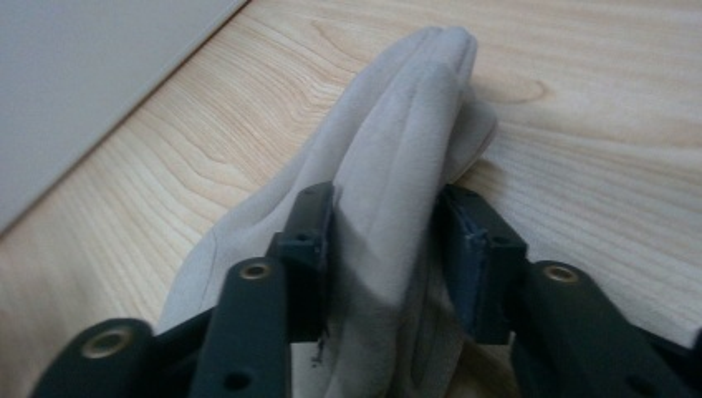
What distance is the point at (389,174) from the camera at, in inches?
3.6 inches
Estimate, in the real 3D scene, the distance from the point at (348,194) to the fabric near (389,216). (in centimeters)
1.4 centimeters
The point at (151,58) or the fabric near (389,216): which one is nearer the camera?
The fabric near (389,216)
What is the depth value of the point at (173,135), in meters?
0.205 meters
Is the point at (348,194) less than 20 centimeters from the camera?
Yes
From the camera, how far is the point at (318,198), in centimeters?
9.4 centimeters
